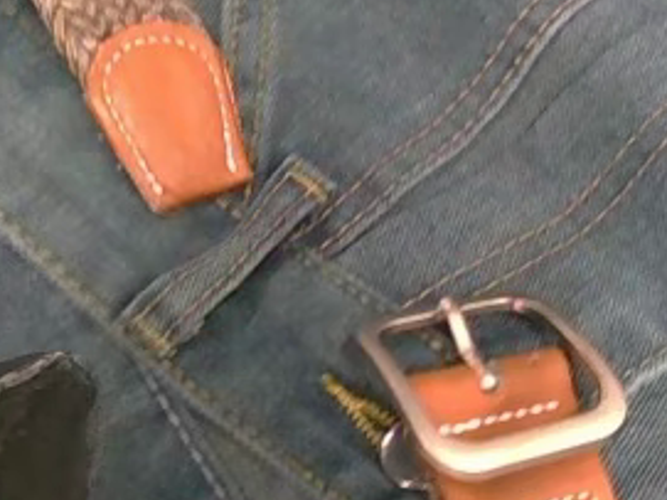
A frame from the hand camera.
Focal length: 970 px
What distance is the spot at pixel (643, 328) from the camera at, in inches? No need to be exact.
Looks like 7 in.
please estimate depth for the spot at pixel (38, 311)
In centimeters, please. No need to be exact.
The spot at pixel (38, 311) sits about 17 cm away.
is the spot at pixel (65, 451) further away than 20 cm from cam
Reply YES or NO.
NO
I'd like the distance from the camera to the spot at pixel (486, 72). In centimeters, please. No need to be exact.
It's about 19 cm away.
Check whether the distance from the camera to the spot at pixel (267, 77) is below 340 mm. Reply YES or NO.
YES
